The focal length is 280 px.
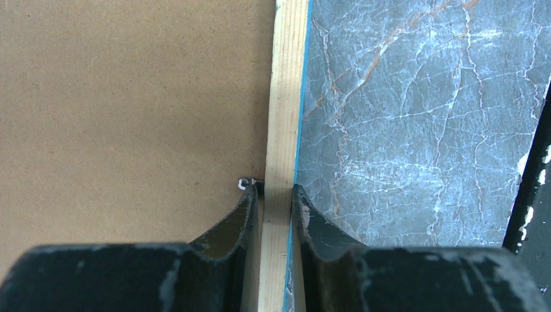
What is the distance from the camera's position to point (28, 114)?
0.155 m

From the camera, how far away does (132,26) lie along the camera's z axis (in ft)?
0.450

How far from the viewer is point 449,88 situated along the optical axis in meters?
0.136

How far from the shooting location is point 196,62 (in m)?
0.137

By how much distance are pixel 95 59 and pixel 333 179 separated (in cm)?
13.9

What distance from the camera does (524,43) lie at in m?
0.127

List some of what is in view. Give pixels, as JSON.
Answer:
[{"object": "small metal clip", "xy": [243, 184]}]

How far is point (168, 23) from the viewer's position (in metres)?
0.135

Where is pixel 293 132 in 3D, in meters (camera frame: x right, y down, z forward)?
(0.006, -0.011, 0.132)

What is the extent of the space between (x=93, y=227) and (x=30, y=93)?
0.271ft

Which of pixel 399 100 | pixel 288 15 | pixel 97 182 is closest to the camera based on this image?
pixel 288 15

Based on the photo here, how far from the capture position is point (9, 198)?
0.172 meters

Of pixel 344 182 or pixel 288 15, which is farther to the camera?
pixel 344 182

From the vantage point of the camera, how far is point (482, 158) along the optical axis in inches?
5.58

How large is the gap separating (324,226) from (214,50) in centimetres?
9.8

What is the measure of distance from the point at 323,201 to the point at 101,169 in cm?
12.7

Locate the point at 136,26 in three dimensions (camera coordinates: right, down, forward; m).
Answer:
(-0.070, -0.064, 0.137)
